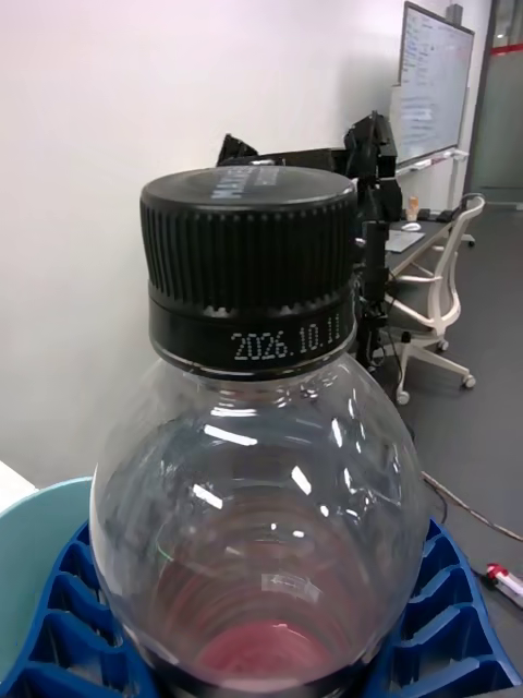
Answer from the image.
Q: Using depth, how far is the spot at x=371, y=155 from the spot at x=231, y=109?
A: Roughly 1.59 m
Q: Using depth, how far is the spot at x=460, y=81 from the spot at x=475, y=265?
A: Roughly 1.59 m
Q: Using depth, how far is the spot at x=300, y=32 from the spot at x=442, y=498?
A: Roughly 2.34 m
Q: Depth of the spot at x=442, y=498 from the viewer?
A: Roughly 1.64 m
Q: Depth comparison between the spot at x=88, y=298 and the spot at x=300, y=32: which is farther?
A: The spot at x=300, y=32
